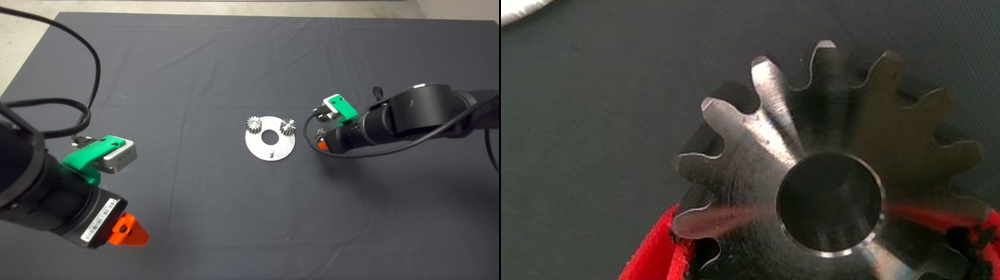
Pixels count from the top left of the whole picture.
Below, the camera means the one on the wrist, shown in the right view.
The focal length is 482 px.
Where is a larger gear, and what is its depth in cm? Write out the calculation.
Pixel: (833, 194)
Opposite edges: (701, 271), (935, 132)
Apparent size = √((935 - 701)² + (271 - 132)²) = 272 px
Real size ≈ 4.2 cm
Distance = focal length · real size / apparent size = 482 · 4.2 / 272 = 7.4 cm
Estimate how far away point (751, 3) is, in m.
0.146
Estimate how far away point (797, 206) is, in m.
0.076
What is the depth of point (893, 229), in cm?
7.5
